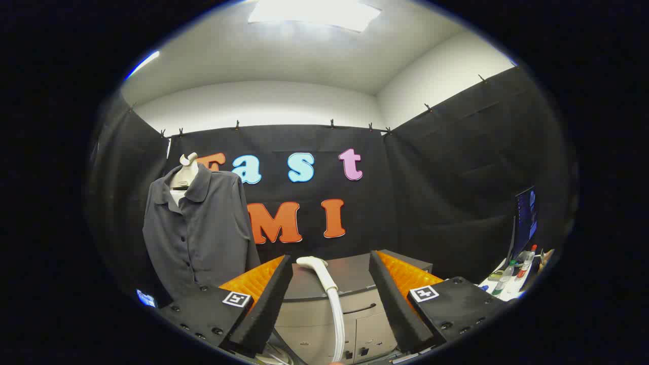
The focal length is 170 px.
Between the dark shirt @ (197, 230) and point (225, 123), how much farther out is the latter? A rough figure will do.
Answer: by 128 cm
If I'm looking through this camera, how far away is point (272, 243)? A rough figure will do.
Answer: About 103 cm.
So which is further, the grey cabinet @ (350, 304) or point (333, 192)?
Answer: point (333, 192)
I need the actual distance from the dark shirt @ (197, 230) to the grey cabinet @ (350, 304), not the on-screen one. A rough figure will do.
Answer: Just about 50 cm.
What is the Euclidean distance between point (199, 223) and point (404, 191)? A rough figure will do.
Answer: Looks like 138 cm.
